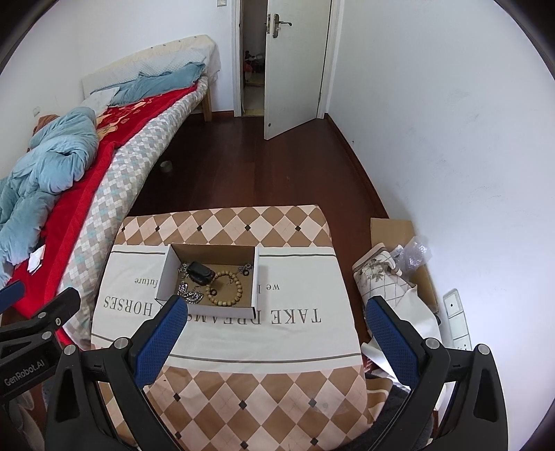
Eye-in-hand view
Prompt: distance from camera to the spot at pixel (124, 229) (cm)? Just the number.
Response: 49.2

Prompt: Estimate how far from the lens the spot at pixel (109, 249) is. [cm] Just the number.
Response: 50.2

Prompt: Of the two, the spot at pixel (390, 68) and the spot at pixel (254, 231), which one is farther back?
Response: spot at pixel (390, 68)

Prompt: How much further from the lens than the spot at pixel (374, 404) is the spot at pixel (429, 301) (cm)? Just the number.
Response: 36.6

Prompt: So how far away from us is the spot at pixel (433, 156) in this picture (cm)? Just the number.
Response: 66.0

